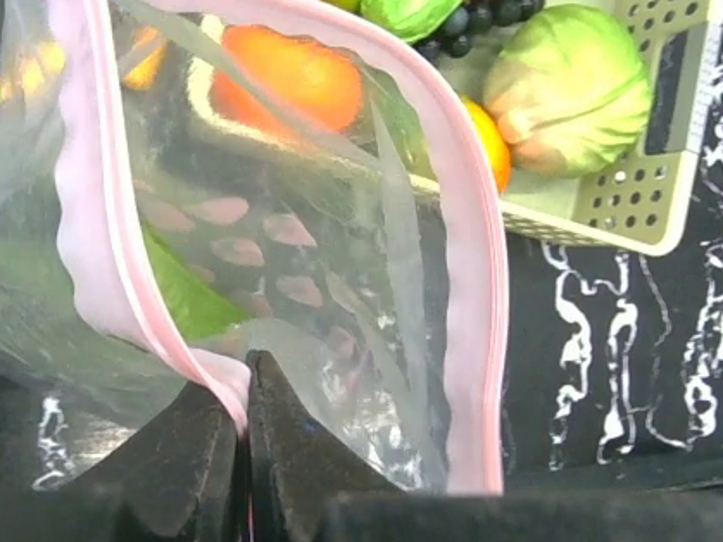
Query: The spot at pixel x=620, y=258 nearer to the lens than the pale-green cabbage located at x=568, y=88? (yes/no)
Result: No
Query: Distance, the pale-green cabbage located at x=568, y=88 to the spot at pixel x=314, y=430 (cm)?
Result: 37.3
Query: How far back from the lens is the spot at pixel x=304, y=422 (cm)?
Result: 10.2
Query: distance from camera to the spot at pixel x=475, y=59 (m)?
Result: 0.493
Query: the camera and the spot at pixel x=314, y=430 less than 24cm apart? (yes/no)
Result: Yes
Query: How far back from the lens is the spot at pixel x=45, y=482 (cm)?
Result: 39.7
